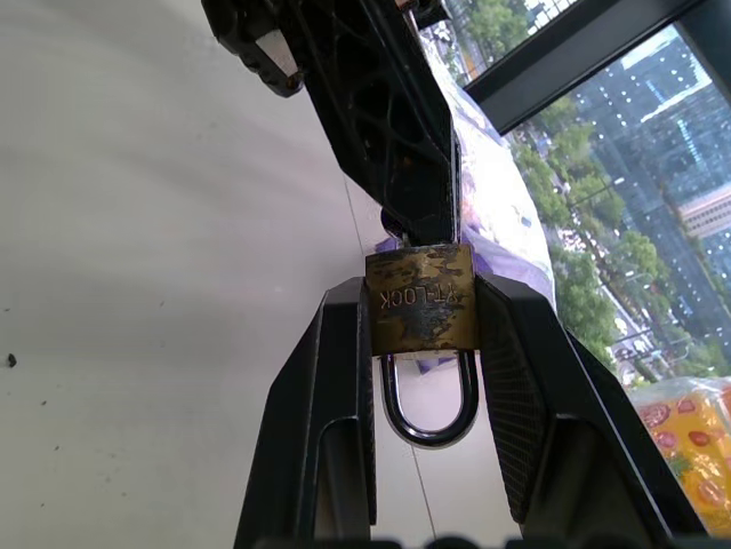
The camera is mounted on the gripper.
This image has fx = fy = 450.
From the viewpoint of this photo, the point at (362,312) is 0.084 m away.
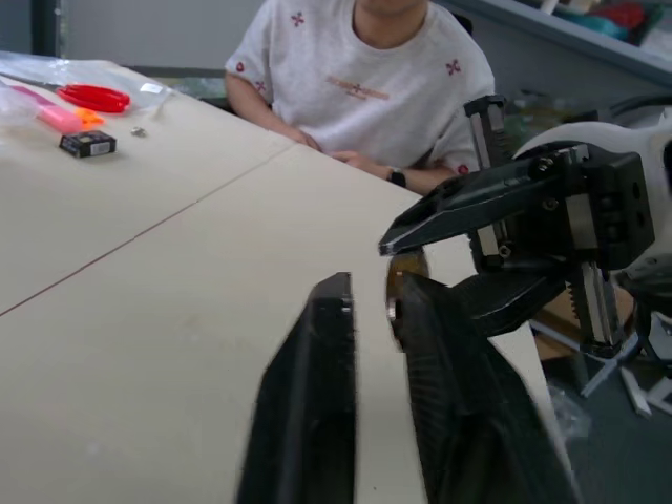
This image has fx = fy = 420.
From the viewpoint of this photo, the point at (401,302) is 0.093 m away.
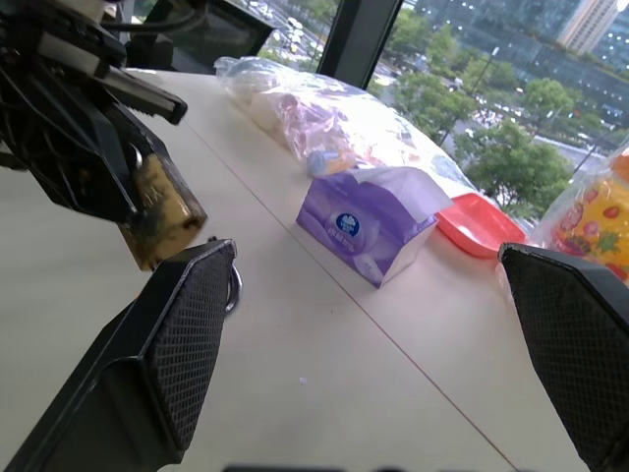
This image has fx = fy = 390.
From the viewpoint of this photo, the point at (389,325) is 0.348 m away.
